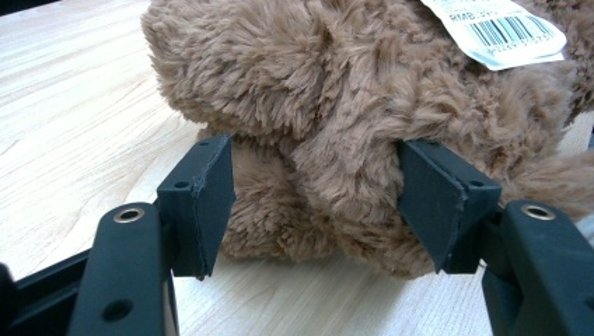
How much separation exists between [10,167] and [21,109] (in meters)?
0.070

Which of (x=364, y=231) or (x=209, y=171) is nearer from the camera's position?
(x=209, y=171)

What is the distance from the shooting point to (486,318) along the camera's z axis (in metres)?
0.169

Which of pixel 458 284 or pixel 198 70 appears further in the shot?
pixel 458 284

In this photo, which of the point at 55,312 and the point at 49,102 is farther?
the point at 49,102

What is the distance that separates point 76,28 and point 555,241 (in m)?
0.468

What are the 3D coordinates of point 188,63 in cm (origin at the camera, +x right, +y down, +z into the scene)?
(-4.8, -4.6, 13.4)

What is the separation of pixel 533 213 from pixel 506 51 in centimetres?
6.9

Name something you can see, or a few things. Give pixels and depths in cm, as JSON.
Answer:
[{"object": "plush limb", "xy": [336, 189], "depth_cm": 10.8}]

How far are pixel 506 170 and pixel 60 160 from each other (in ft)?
0.924

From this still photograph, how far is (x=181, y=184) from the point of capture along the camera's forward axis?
80mm

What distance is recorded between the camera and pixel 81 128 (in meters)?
0.252

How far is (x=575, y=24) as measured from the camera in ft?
0.482

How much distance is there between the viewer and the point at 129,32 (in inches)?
14.06

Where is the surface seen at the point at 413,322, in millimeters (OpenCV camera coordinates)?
(64, 85, 166)

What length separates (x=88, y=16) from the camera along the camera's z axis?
1.244 ft

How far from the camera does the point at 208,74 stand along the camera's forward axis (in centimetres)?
12.7

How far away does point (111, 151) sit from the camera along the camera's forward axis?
0.776ft
